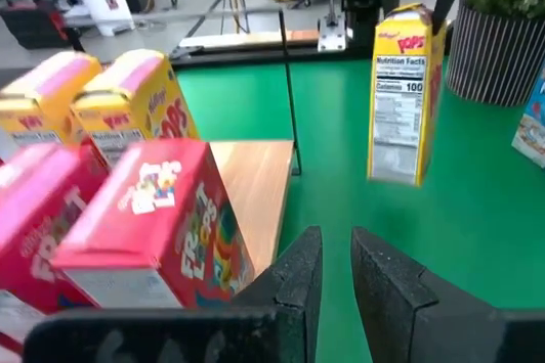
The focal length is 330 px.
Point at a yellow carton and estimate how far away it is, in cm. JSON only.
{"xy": [129, 107], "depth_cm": 20.7}
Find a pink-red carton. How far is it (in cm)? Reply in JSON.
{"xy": [31, 210], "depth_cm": 14.0}
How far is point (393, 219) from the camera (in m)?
0.33
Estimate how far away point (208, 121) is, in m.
0.49
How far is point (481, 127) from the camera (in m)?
0.42
